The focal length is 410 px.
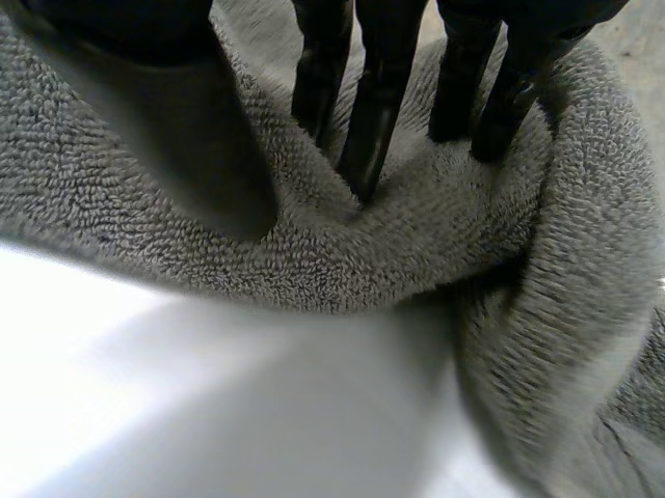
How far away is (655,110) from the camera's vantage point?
481 mm

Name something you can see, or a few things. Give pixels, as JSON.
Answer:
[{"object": "cloth", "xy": [343, 259]}]

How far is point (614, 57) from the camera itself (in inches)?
19.50
